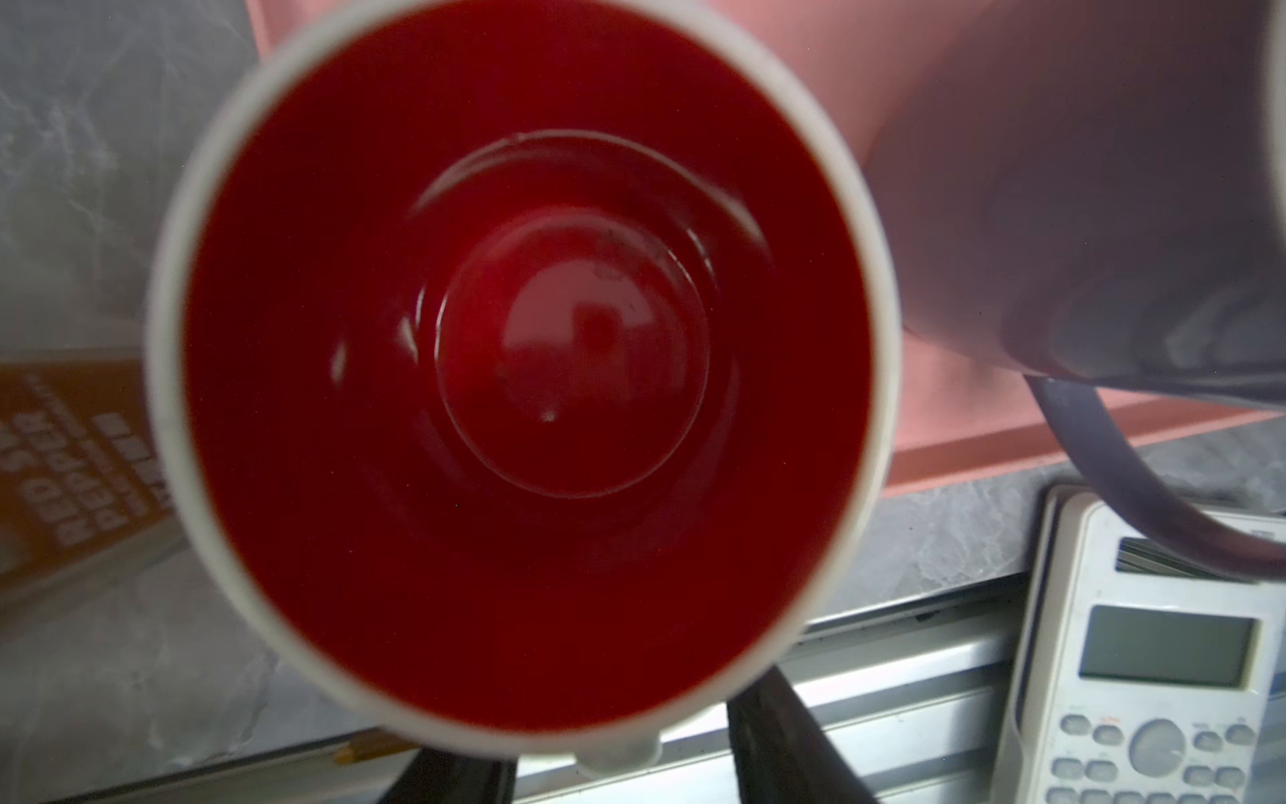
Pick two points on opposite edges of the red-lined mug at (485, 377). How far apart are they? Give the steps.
Actual size ≈ 8.3 cm
Edge pixels: (147, 377), (897, 377)
Size in the image = 897 − 147 = 750 px
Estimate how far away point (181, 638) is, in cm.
13.8
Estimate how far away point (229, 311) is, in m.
0.06
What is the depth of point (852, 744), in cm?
15.8
